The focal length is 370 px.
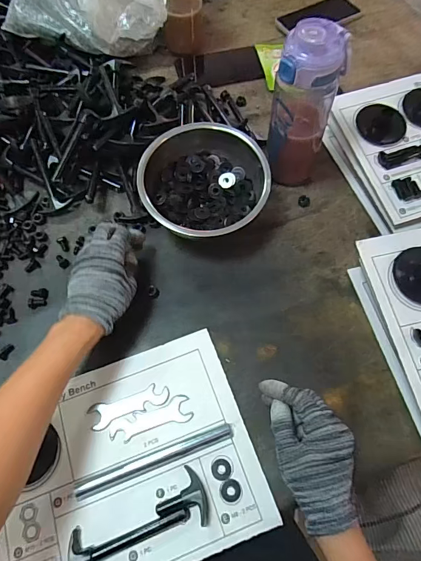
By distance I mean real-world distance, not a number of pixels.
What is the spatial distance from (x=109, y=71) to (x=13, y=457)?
1.846ft

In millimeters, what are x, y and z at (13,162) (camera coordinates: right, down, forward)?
(-304, -183, 577)

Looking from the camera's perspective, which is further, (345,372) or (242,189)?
(242,189)

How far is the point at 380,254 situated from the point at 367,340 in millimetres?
108

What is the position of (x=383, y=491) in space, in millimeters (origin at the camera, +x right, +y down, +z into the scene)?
(432, 526, 934)

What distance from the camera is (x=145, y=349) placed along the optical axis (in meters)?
0.473

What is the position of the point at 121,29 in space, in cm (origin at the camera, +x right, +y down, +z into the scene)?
(-14.8, -41.9, 62.5)

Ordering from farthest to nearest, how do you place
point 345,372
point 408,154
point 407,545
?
point 407,545
point 408,154
point 345,372

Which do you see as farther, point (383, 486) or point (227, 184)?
point (383, 486)

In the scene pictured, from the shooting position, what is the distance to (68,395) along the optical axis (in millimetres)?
449

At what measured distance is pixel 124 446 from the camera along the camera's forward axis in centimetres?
42.3

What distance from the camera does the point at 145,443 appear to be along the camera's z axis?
0.424 metres

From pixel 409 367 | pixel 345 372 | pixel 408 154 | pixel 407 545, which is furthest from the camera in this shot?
pixel 407 545

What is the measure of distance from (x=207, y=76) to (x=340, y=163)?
359mm

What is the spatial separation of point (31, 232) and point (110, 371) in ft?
0.799

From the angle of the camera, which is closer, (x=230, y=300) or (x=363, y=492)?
(x=230, y=300)

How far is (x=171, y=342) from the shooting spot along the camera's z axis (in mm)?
473

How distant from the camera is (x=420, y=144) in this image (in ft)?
1.762

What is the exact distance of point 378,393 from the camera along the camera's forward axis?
0.446 m

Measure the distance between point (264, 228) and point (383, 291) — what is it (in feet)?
0.599

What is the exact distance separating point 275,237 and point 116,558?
42.3cm

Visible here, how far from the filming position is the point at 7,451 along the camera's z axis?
12.79 inches

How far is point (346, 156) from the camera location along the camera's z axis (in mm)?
562
